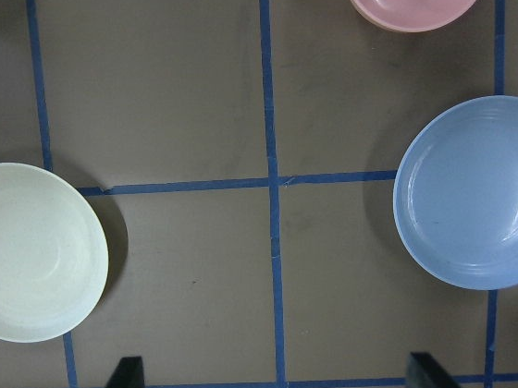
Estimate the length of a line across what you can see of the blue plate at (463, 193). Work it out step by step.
True size ~ 19.1 cm
Opposite edges: (463, 103), (463, 286)
Apparent size = 286 - 103 = 183 px
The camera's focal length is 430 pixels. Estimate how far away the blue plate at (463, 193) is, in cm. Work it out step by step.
Depth = focal length * true size / apparent size = 430 * 19.1 / 183 = 44.9 cm
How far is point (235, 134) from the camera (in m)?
0.462
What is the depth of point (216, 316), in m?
0.494
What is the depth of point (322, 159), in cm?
46.3
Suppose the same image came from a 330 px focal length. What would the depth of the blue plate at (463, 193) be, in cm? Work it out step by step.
Depth = focal length * true size / apparent size = 330 * 19.1 / 183 = 34.4 cm
